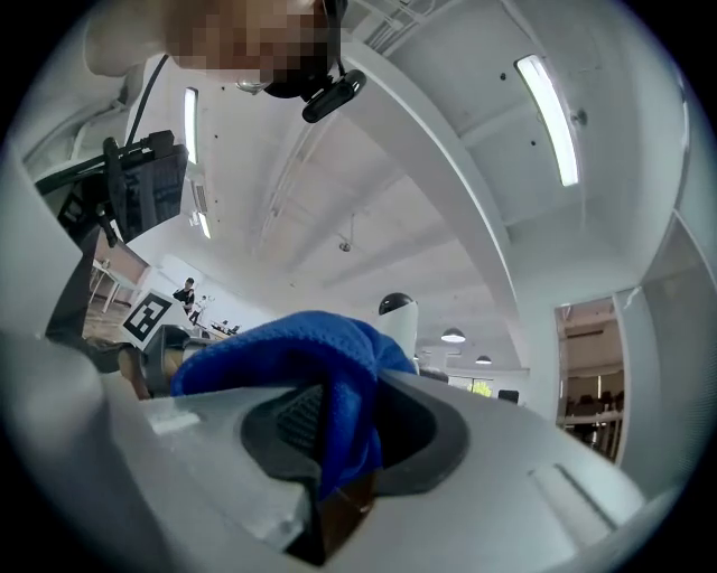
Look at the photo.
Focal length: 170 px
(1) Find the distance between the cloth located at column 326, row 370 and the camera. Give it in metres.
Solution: 0.080 m
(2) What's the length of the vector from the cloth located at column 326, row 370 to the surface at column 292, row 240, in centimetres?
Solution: 416.2 cm
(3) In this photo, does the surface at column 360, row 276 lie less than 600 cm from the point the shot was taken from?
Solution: Yes
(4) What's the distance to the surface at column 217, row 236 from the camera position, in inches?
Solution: 162.2 in
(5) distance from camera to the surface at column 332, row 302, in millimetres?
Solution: 5723 mm
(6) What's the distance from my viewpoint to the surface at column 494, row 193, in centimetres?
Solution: 185.7 cm
